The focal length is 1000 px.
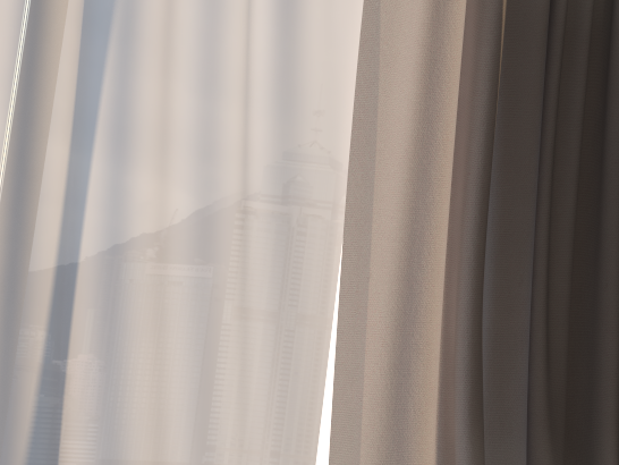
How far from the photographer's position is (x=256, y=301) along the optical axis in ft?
7.03

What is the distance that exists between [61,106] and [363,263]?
2.33 ft

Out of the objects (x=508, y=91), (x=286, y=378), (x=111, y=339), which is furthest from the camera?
(x=508, y=91)

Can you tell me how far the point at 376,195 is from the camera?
2183 mm

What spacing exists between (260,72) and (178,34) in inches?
7.7

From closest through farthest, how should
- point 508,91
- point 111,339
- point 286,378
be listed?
point 111,339 → point 286,378 → point 508,91

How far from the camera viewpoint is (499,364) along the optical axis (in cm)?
226

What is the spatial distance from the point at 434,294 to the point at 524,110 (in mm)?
493

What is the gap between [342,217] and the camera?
2.19m

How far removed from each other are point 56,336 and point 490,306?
3.09ft

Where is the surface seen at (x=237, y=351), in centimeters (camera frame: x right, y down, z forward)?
(-14, 24, 209)

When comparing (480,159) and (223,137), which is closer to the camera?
(223,137)

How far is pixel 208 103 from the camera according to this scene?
2033 millimetres

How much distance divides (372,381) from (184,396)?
1.34 feet

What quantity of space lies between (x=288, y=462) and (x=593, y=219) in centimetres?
94

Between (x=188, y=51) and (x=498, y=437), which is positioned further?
(x=498, y=437)

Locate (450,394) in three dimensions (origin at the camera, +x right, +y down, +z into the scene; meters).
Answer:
(0.32, 0.36, 2.25)

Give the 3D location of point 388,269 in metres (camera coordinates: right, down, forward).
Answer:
(0.17, 0.08, 2.21)

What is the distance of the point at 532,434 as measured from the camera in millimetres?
2277

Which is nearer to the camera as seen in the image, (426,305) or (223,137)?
(223,137)

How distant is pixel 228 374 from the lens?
2.07 meters

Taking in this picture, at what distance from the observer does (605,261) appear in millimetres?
2339

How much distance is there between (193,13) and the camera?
6.66ft
